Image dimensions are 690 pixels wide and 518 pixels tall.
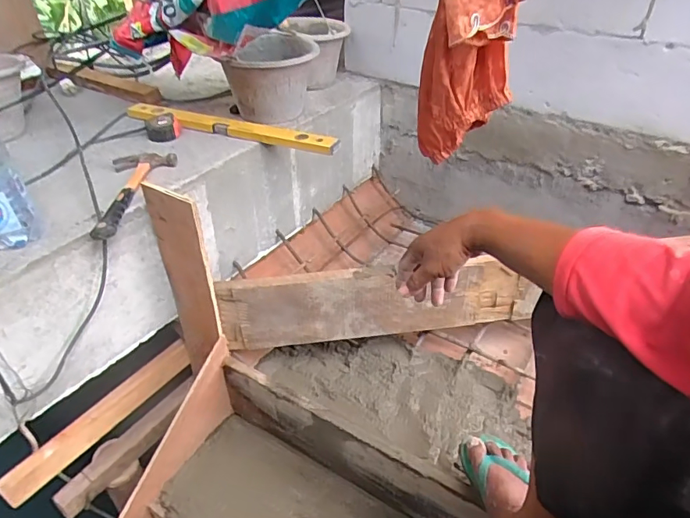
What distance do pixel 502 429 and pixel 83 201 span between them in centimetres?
94.8

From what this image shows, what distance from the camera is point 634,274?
1.428 ft

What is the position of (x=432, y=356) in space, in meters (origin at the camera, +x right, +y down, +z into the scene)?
(0.206, 0.231, 1.164)

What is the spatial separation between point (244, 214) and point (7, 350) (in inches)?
21.70

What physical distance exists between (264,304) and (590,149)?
0.87 meters

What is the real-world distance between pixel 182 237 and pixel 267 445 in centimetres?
50.4

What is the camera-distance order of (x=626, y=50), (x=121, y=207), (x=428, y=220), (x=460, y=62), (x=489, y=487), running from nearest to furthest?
(x=460, y=62) < (x=489, y=487) < (x=121, y=207) < (x=626, y=50) < (x=428, y=220)

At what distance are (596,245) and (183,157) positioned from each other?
876 millimetres

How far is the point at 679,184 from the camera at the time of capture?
1.13m

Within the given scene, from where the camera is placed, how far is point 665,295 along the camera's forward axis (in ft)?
1.36

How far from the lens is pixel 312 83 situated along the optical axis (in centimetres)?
139.0

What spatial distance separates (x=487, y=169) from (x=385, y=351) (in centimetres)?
62.7

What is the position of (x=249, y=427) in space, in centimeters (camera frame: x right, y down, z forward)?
(-22.0, 38.8, 112.6)

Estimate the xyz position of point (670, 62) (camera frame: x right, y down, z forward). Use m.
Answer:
(0.682, -0.412, 1.029)

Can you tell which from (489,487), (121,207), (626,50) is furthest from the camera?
(626,50)

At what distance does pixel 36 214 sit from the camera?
0.84 m

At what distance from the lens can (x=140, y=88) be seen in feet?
4.36

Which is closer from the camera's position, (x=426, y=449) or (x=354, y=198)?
(x=426, y=449)

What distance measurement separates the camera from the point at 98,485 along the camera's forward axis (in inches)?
40.96

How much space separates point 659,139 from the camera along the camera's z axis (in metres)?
1.11

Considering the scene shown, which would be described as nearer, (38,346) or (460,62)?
(460,62)

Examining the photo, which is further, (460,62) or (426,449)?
(426,449)

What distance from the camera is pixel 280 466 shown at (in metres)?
1.05
